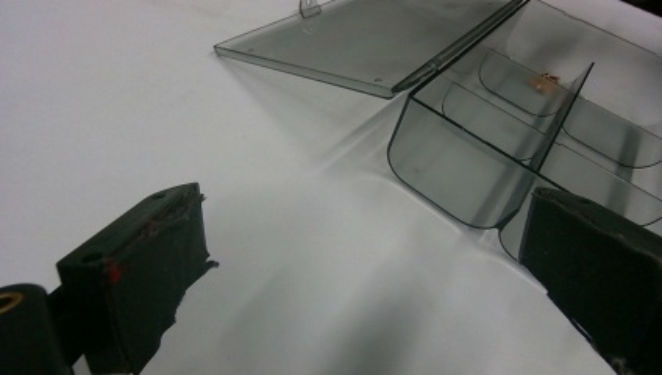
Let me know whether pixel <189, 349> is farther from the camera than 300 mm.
no
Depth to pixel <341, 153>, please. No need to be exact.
about 17 cm
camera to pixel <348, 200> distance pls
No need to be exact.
about 16 cm
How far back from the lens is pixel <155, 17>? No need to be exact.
about 22 cm
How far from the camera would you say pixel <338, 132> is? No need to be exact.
about 18 cm
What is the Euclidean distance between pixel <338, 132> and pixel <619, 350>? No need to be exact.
about 14 cm
